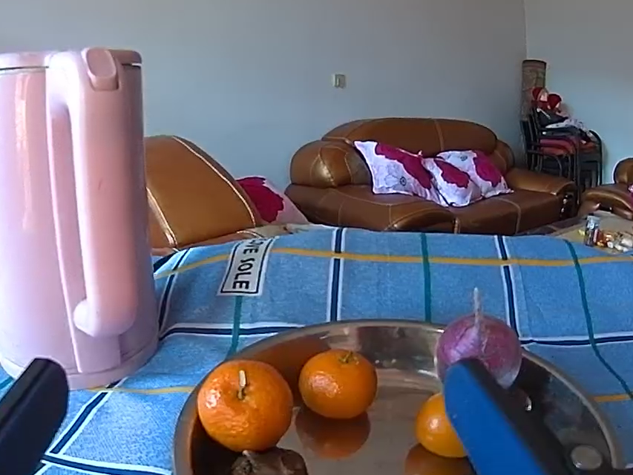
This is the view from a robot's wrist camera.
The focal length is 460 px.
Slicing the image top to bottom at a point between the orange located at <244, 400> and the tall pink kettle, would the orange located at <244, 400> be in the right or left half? Right
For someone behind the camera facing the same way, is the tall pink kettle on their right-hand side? No
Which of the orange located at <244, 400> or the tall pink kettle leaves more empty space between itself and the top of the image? The orange
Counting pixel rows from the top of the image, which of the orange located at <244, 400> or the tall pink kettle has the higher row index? The orange
